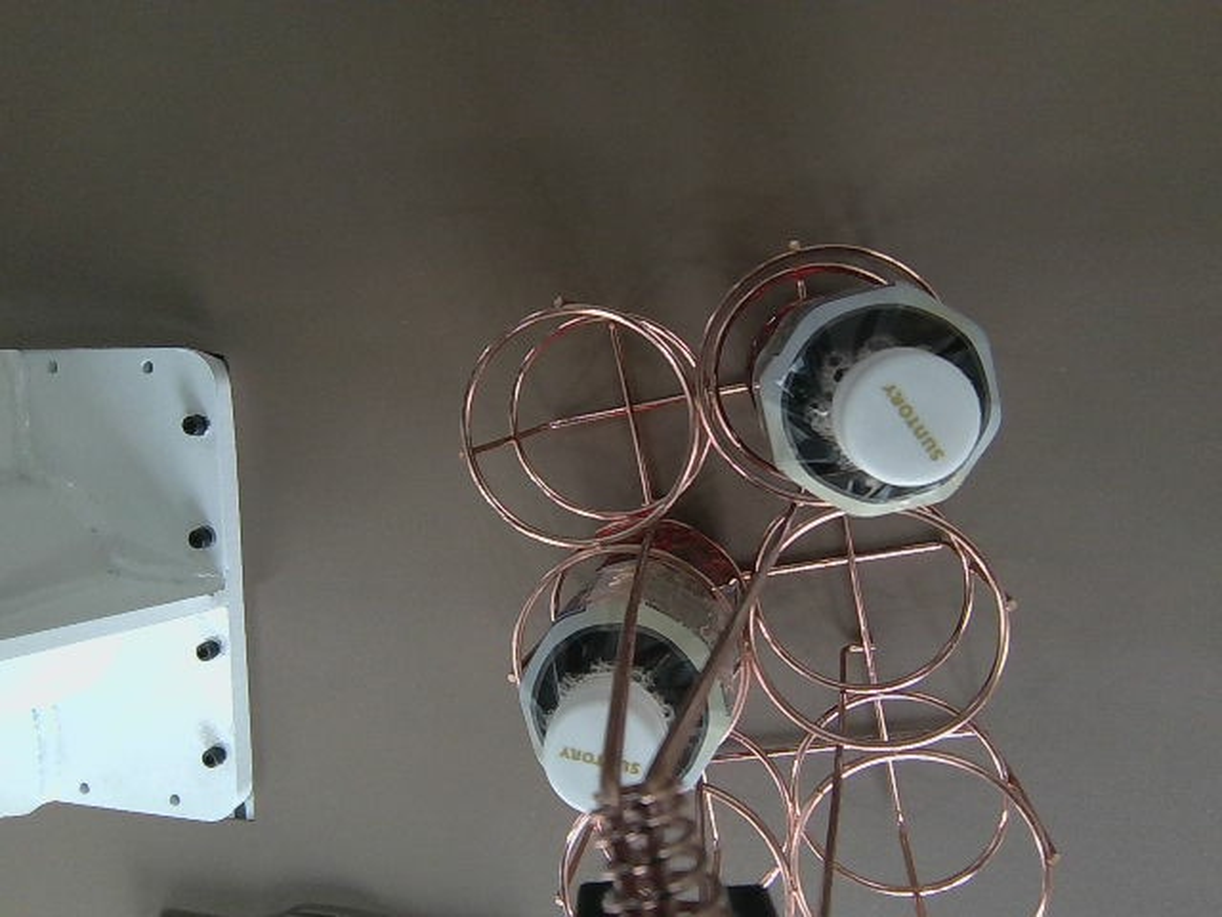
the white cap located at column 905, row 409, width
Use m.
About 0.031 m.
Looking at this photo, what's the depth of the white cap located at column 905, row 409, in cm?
About 19.5 cm.
